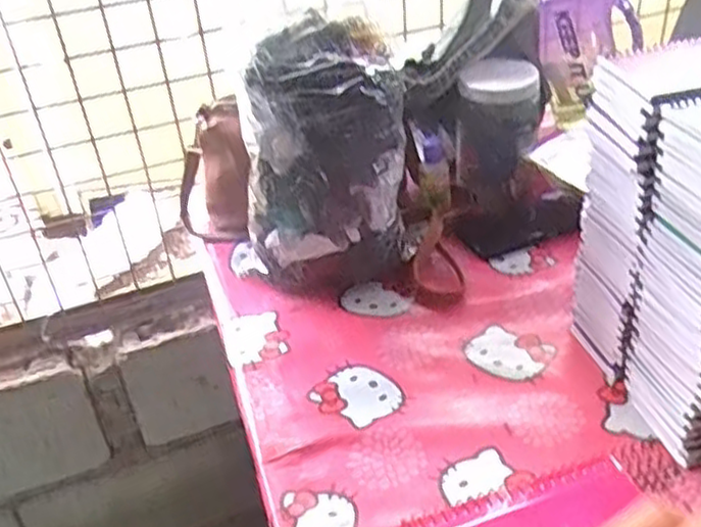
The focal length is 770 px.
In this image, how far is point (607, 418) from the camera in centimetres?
68.2

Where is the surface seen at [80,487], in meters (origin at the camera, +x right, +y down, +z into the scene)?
(-0.407, 0.337, 1.161)

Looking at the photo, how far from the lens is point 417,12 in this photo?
3.467 feet

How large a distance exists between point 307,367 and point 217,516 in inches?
23.66

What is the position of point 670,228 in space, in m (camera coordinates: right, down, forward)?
(0.236, -0.026, 0.564)

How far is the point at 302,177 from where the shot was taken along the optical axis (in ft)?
2.629

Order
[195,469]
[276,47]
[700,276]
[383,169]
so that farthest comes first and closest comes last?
[195,469], [383,169], [276,47], [700,276]

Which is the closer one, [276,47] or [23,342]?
[276,47]

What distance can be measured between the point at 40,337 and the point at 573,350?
733 millimetres

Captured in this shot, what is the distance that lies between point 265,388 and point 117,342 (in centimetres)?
44.9

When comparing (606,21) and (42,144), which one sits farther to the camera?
(606,21)

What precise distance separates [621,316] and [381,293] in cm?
26.2

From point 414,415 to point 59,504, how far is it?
2.317 feet

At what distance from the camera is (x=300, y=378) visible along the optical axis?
0.750 metres

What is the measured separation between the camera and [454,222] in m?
0.929

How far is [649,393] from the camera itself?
659 millimetres

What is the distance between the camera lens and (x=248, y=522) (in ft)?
4.149

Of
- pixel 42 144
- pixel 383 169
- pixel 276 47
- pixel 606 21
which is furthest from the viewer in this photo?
pixel 606 21

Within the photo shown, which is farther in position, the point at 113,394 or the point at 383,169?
the point at 113,394

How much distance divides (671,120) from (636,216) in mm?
105

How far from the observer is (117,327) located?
111.8cm

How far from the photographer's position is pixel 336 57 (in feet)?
2.448

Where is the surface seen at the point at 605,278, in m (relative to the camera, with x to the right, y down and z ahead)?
(0.231, 0.013, 0.693)
